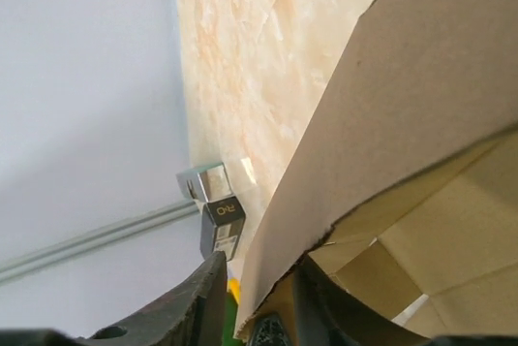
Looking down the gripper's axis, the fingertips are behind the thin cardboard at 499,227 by 0.9 in.
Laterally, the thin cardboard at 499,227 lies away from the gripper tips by 4.3 in to the right.
